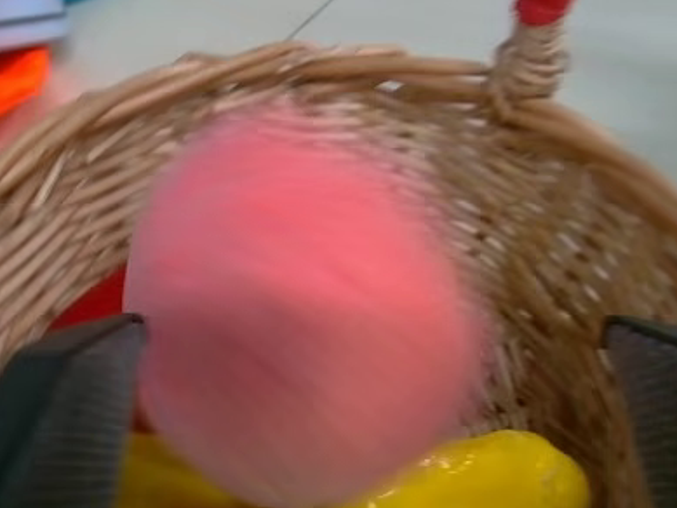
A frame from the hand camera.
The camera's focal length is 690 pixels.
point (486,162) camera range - 21 cm.
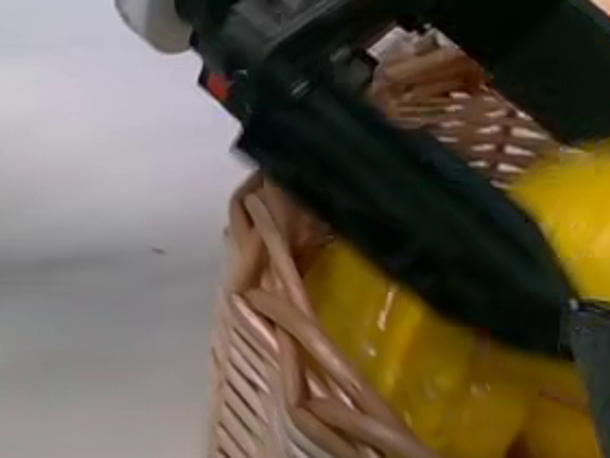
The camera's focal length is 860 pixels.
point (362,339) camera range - 21 cm.
